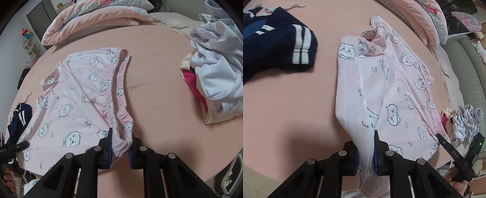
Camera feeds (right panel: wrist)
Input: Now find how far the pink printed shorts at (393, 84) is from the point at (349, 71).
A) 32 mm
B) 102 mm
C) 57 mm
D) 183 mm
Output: B
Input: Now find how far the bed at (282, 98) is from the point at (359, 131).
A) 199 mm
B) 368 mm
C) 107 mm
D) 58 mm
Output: C
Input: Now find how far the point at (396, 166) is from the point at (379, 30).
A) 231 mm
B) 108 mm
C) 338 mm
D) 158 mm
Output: A
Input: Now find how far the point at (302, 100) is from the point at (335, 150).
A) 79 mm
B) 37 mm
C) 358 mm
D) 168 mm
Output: A
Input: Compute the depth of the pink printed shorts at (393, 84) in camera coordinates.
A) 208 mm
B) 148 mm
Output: A
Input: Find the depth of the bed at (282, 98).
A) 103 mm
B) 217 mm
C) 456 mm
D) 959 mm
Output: A
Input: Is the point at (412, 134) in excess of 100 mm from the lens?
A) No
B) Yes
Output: B
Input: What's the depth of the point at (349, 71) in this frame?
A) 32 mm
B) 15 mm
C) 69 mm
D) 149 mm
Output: D
